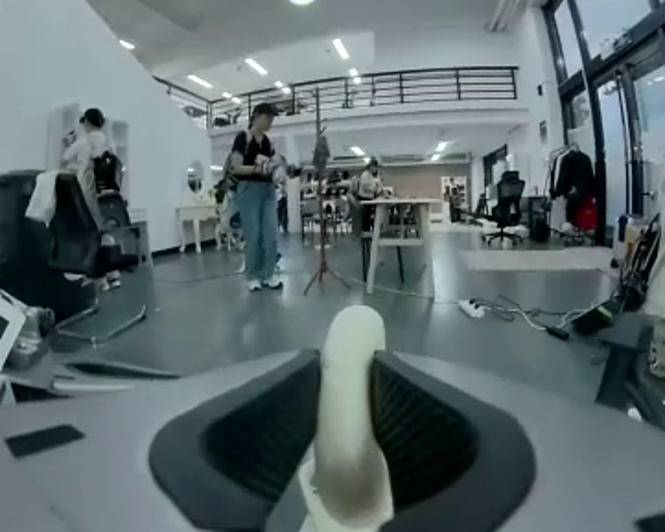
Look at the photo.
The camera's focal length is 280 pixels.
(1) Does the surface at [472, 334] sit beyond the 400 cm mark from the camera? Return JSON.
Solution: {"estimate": false}
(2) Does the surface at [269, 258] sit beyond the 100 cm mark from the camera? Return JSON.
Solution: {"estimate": true}
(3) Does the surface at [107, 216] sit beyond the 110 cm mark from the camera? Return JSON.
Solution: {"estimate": true}
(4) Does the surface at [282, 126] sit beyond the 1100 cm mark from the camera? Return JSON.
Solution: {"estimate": false}
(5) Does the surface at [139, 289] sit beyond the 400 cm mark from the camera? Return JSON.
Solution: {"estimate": false}
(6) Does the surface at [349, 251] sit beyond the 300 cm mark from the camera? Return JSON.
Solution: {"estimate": true}
